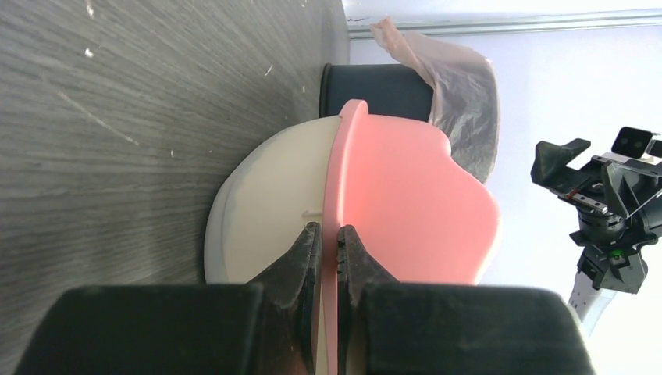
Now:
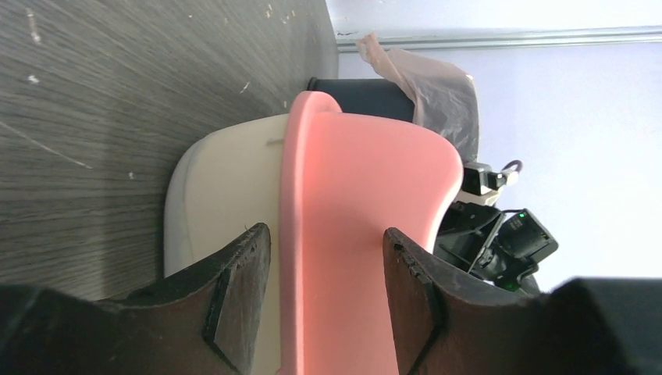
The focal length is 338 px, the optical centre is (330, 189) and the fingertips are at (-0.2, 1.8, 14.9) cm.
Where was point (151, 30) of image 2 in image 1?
[188, 8]
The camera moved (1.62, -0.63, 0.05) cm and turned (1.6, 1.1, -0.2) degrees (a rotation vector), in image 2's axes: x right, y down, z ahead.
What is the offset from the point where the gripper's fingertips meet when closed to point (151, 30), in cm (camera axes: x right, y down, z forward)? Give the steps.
In image 1: (188, 8)
Lens distortion: small
Corrected for the turn = (188, 8) rotated by (-1.6, -1.1, 0.2) degrees = (183, 18)
Disparity in x = 183 - 151 = 32 px
Pixels from centre = 183 - 330 = -147 px
Depth = (focal length * move right - pixels from centre * move ahead) / disparity = (338 * 1.62 - (-147) * 0.05) / 32 = (547.56 - (-7.35)) / 32 = 554.91 / 32 = 17.3 cm
Right of the camera ~ -9.3 cm
Down from the camera ~ -8.2 cm
From the fingertips = (right, down, depth) - fingertips = (-9.3, -8.2, 17.3) - (-0.2, 1.8, 14.9) = (-9.1, -10.0, 2.4) cm
Would the fingertips close on that exact spot? no
